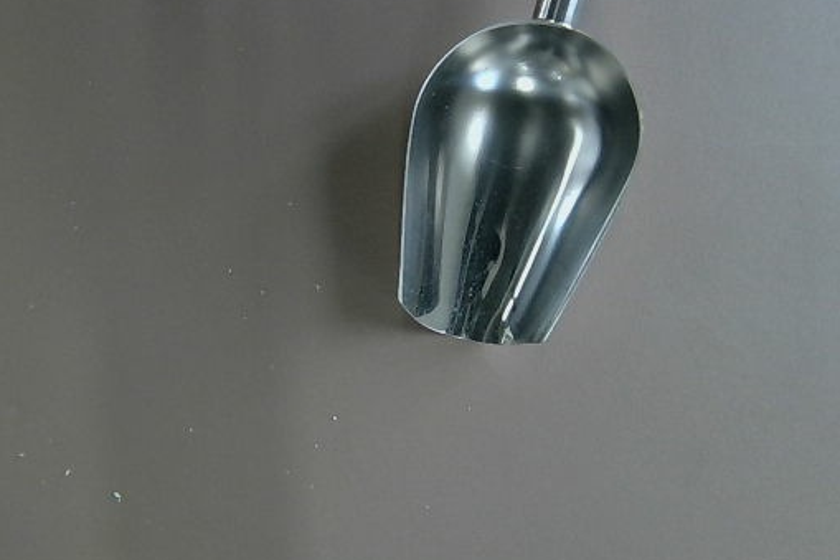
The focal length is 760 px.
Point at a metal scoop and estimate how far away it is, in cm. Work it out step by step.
Pixel: (522, 151)
Endpoints: (432, 69), (633, 96)
Size in the image = √((633 - 432)² + (96 - 69)²) = 203 px
Actual size ≈ 8.5 cm
Distance from the camera = focal length × actual size / size in the image = 760 × 8.5 / 203 = 31.8 cm
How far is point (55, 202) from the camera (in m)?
0.371
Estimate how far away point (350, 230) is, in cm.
36.8
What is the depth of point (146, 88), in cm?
36.9
